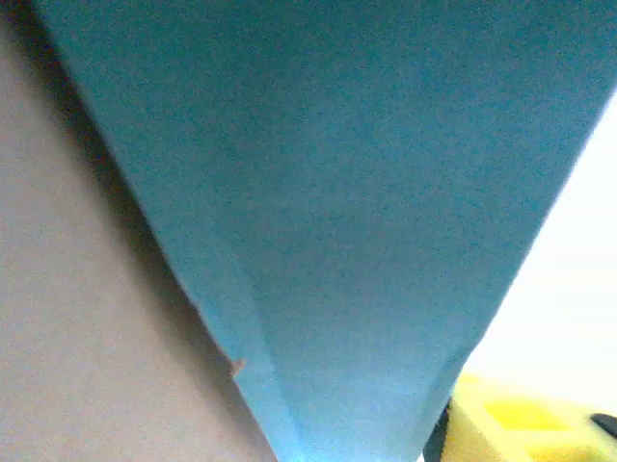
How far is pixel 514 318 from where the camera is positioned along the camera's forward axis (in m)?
0.247

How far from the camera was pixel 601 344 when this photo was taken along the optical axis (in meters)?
0.247

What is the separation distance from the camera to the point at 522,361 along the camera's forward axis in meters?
0.283

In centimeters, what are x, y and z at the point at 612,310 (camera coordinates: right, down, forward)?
(18.2, 4.6, 22.1)

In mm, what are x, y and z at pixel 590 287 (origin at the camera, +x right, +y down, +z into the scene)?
(162, 31, 212)

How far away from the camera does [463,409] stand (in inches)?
2.54

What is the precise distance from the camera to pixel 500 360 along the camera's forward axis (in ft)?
0.950

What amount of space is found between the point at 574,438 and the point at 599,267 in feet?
0.604

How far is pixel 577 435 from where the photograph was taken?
57mm

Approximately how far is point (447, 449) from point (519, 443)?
0.016 metres

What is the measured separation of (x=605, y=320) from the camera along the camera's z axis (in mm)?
228

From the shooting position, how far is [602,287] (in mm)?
210

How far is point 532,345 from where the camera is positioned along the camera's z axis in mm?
266

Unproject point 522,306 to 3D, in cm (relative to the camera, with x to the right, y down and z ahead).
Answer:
(13.8, 4.7, 23.7)
